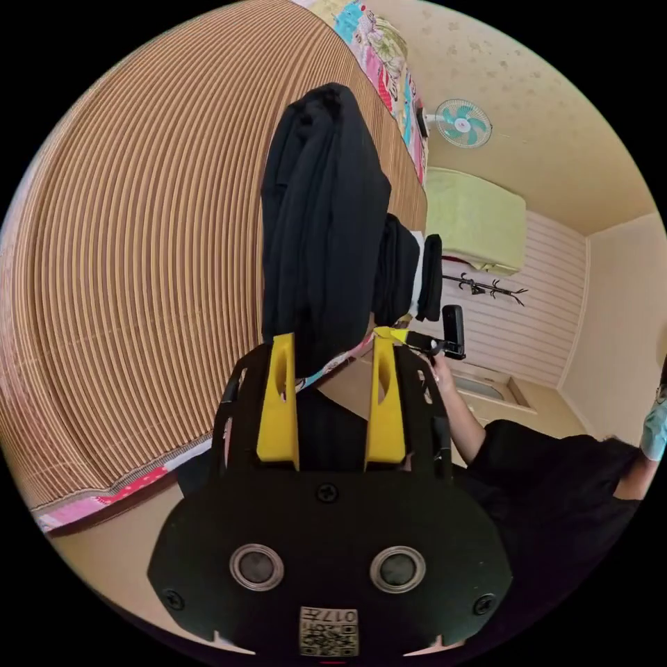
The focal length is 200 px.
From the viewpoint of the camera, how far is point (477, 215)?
55.15 inches

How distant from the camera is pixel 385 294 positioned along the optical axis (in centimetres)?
54.9

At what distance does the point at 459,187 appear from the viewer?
1353mm

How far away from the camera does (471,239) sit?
5.041ft

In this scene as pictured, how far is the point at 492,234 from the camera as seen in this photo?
4.650ft

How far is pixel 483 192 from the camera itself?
1.275 metres

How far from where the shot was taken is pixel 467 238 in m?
1.552

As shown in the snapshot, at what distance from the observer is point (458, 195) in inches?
54.77

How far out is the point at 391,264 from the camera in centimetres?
50.6
